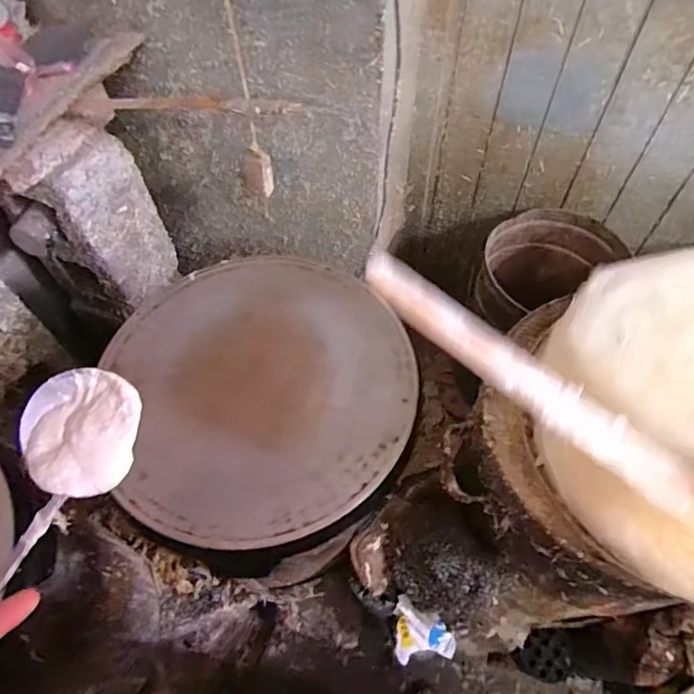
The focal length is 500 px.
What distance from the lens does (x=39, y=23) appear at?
2.832 ft

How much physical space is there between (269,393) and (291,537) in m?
0.165

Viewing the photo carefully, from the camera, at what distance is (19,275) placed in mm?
1084

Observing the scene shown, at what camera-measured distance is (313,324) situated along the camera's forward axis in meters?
0.633

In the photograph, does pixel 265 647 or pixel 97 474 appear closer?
pixel 97 474

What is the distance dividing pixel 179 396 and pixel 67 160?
51.9cm

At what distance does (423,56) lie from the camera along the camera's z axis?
88.1 cm

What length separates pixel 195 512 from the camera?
523 millimetres

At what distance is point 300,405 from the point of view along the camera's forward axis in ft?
1.915

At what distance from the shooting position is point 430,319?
32.7cm

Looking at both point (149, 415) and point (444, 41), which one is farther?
point (444, 41)

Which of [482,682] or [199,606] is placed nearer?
[199,606]

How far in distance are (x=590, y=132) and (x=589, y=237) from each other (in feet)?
0.773

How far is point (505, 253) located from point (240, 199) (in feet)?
1.955

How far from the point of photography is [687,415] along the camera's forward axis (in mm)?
448

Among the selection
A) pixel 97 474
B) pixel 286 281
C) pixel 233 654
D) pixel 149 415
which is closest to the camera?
pixel 97 474

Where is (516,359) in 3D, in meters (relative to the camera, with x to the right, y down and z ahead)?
(0.112, 0.008, 0.330)

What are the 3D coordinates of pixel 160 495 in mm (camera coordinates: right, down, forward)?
(-199, 158, 533)

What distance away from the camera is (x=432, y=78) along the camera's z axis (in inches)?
36.12

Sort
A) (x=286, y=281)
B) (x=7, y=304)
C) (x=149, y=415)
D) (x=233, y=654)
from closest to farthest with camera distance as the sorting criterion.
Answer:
(x=149, y=415)
(x=286, y=281)
(x=7, y=304)
(x=233, y=654)

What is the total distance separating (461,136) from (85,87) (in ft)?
2.235

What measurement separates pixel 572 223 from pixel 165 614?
110.6 cm

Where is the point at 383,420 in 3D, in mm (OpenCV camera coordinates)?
(42, 84, 568)
